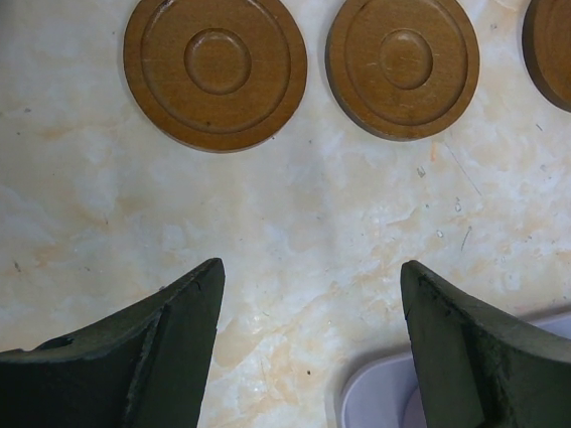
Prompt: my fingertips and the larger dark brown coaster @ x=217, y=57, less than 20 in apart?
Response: Yes

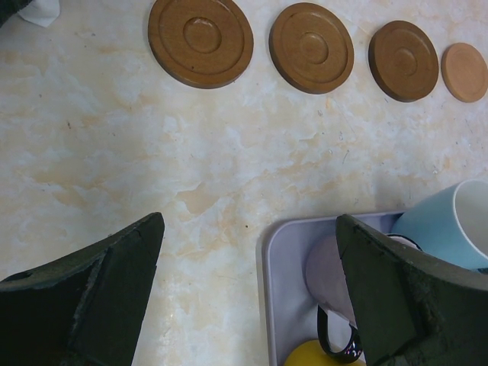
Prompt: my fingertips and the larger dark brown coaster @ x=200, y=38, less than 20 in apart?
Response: Yes

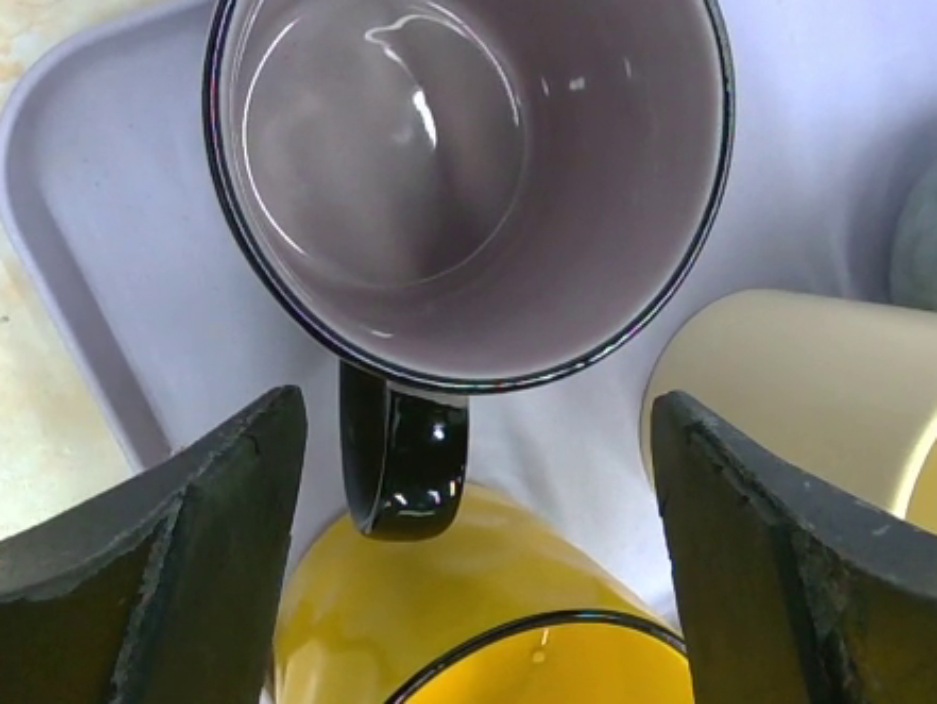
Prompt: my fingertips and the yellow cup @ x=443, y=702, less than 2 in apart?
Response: No

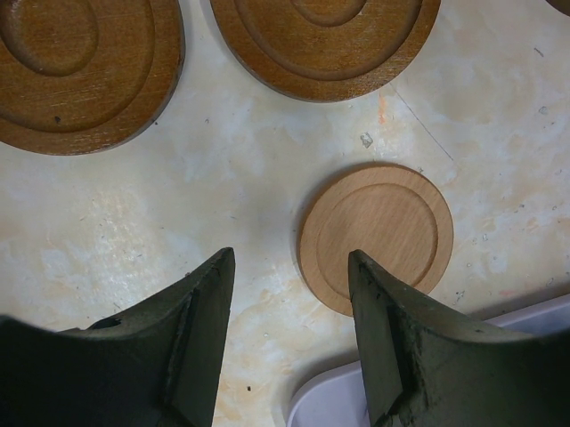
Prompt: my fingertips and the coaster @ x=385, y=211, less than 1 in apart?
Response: No

